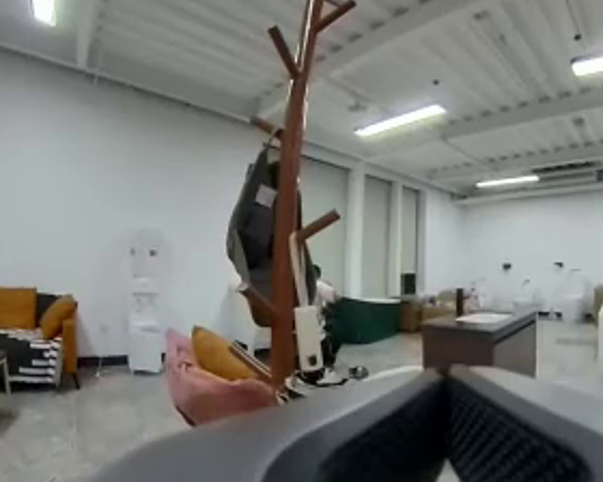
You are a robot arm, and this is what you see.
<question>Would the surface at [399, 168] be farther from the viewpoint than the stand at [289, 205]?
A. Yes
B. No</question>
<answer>A. Yes</answer>
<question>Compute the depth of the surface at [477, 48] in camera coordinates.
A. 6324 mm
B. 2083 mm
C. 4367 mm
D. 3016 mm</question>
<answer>B. 2083 mm</answer>
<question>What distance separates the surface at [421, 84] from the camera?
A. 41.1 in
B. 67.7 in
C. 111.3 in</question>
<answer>C. 111.3 in</answer>
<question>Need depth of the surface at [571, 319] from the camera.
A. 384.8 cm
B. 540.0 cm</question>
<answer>A. 384.8 cm</answer>
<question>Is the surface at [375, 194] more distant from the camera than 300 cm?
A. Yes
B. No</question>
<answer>A. Yes</answer>
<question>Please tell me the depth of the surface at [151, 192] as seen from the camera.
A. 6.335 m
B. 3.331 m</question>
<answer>B. 3.331 m</answer>
